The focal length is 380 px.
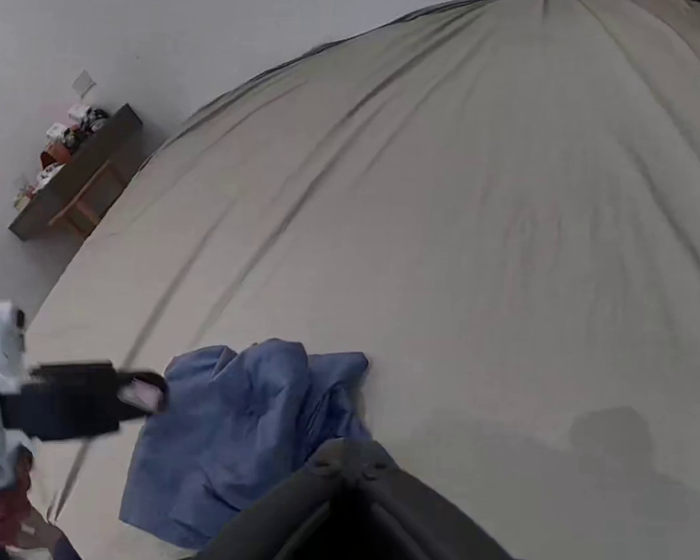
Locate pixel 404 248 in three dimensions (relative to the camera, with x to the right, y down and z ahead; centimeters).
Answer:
(5.7, -3.3, 39.1)

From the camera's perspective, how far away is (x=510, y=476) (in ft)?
0.700

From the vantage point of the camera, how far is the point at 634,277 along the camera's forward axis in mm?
252

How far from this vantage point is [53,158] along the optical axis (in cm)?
136.6

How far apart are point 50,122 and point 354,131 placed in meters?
2.240

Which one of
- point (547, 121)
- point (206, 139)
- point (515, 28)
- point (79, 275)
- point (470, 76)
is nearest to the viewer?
point (547, 121)

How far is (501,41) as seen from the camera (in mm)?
644

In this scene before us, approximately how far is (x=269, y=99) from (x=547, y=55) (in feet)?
2.570

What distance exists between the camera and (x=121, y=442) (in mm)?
395

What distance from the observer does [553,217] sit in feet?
1.075

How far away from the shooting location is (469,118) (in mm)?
498

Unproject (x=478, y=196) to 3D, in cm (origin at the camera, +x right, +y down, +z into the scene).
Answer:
(14.0, -9.2, 39.0)

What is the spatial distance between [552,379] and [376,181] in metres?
0.342

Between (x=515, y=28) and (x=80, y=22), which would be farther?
(x=80, y=22)

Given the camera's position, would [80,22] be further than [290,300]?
Yes

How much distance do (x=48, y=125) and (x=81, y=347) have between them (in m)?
2.017

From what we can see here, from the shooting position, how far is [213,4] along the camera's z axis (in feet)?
3.661

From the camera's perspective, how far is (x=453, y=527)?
65mm

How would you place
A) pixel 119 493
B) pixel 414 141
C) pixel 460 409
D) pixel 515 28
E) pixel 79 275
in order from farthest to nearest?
pixel 79 275 > pixel 515 28 > pixel 414 141 > pixel 119 493 > pixel 460 409

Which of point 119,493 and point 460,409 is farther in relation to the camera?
point 119,493

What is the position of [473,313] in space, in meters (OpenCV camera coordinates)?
(0.103, 0.028, 0.305)

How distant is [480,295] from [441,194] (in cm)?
15.5

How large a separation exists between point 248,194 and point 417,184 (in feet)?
1.097
